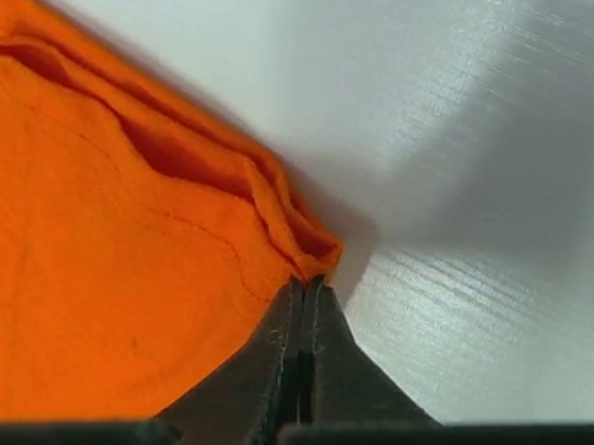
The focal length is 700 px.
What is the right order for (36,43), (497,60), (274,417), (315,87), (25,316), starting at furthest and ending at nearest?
1. (25,316)
2. (36,43)
3. (315,87)
4. (497,60)
5. (274,417)

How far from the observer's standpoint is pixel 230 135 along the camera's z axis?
0.162 m

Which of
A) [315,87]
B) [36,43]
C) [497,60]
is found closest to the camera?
[497,60]

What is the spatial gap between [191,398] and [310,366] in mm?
19

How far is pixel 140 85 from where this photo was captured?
0.169 meters

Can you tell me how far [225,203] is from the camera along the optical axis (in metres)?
0.172

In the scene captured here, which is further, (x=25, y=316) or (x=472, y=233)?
(x=25, y=316)

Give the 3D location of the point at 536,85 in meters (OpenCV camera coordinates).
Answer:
(0.044, -0.025, 0.125)

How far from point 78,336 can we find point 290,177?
4.40 inches

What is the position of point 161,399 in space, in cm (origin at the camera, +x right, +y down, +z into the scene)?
(-4.3, 5.7, 22.5)

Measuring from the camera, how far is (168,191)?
18.0 cm

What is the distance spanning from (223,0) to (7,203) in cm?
11.0

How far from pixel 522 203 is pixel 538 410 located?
0.050 metres

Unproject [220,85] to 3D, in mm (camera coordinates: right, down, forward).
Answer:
(-17, -31, 160)

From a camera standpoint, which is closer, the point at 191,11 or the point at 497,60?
the point at 497,60

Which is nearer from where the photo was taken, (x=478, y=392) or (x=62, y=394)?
(x=478, y=392)

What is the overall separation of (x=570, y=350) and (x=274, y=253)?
7.1 centimetres

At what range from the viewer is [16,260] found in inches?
9.13

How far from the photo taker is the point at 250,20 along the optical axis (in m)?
0.149

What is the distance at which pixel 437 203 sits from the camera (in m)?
0.145

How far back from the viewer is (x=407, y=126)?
141mm

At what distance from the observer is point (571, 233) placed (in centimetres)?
13.3

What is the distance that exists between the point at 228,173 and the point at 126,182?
0.117 feet
